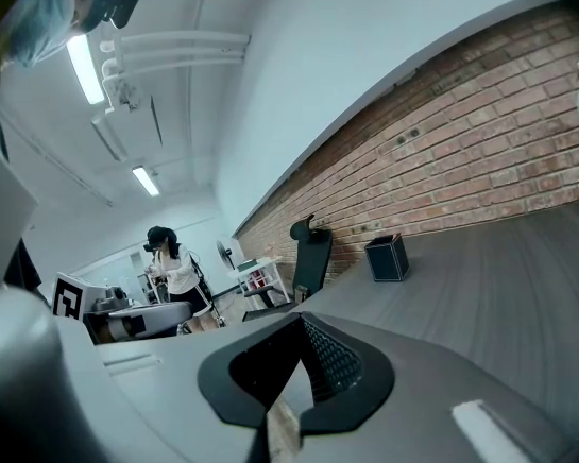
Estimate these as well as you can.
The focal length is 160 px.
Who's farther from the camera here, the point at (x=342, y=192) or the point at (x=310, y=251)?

point at (x=310, y=251)

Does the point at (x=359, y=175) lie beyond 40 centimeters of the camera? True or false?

true

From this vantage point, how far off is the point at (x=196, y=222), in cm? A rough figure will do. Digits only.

383

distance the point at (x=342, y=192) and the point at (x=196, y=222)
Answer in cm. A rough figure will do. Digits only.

396

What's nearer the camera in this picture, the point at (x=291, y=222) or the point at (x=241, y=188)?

point at (x=291, y=222)

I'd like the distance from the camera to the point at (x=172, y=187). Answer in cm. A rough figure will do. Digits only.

353

